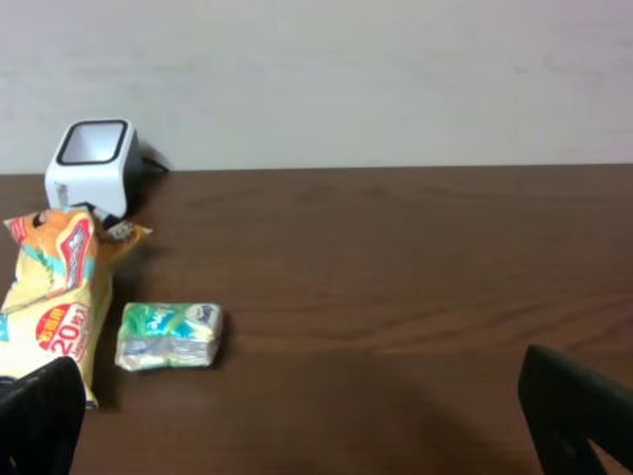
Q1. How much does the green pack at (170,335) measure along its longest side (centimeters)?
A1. Estimated 7.0 centimeters.

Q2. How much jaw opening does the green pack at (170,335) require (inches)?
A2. Somewhere near 1.8 inches.

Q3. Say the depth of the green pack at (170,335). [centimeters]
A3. It's 29.4 centimeters away.

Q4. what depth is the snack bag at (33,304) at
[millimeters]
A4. That's 285 millimeters.

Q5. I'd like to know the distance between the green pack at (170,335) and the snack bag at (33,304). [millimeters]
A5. Somewhere around 93 millimeters.

